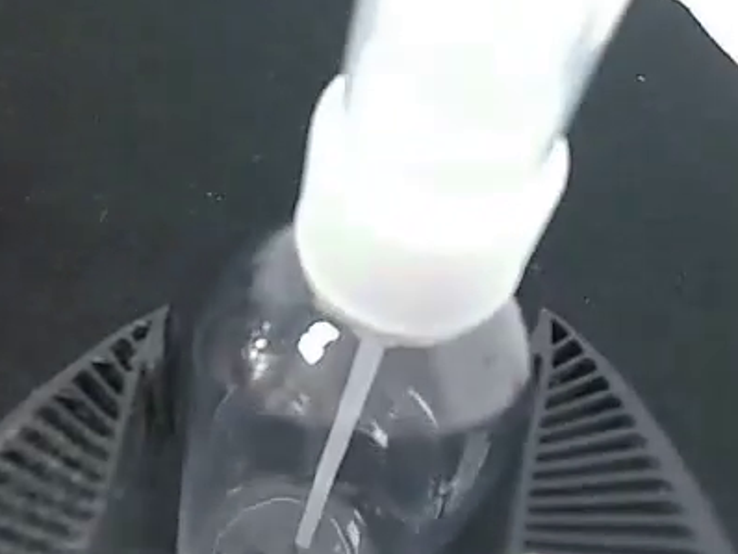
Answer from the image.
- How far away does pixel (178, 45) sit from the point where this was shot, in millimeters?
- approximately 234 mm
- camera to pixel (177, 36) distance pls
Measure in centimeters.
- approximately 23.6 cm
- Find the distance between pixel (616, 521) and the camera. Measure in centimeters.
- approximately 9.7 cm
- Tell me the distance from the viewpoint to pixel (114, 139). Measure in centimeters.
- approximately 20.8 cm
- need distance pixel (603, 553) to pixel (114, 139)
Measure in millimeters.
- approximately 159 mm
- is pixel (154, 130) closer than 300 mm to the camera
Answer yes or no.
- yes
